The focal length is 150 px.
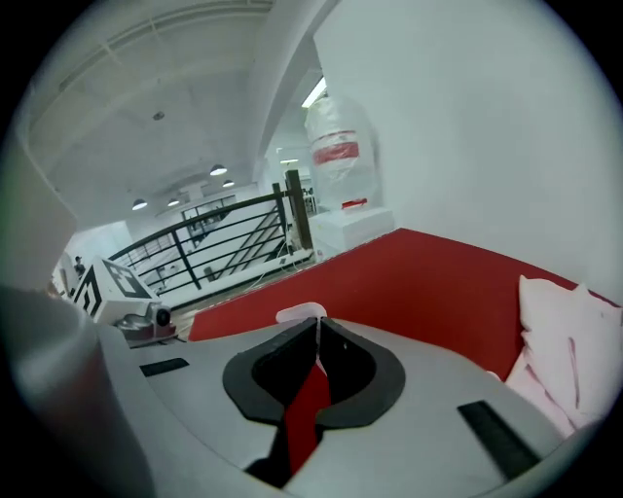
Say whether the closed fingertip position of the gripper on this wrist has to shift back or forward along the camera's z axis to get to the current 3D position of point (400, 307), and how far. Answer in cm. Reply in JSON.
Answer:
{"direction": "forward", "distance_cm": 12.6}

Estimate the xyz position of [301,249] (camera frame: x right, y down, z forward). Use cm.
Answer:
(-24.4, 2.2, 221.2)

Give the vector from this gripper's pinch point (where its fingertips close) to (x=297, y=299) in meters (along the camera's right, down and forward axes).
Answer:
(-0.037, 0.060, 0.207)

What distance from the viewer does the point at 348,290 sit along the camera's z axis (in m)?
0.309

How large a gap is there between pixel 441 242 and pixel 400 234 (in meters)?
0.152

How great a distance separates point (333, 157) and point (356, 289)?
0.447m

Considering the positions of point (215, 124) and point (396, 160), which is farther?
point (215, 124)

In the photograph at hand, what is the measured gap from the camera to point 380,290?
0.286 m

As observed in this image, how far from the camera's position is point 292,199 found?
6.346 ft

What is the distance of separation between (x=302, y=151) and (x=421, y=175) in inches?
152.77

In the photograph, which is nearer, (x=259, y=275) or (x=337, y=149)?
(x=337, y=149)

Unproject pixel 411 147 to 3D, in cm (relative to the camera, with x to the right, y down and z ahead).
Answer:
(34.3, -37.0, 42.4)

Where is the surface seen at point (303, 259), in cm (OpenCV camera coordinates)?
(-20.7, 16.4, 213.7)

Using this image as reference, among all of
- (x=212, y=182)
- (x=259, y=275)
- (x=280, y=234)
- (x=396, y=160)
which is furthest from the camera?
(x=212, y=182)

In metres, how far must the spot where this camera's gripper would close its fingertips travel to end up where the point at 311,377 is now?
0.129

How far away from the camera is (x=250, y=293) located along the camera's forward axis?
36.4 cm

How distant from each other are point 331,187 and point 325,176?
46 mm

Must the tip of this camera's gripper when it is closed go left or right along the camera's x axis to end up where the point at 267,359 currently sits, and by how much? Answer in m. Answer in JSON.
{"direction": "left", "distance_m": 0.018}

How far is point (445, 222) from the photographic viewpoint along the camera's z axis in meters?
0.411

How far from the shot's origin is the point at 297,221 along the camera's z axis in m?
2.041

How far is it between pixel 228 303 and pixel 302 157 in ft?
13.330

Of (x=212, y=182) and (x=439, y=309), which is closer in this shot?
(x=439, y=309)

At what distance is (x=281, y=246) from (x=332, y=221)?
176.2cm

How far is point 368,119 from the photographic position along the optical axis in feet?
1.633

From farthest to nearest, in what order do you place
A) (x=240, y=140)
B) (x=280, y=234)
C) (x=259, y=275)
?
(x=240, y=140) → (x=280, y=234) → (x=259, y=275)

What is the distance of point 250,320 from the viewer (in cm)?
27.2

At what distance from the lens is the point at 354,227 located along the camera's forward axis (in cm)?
50.8
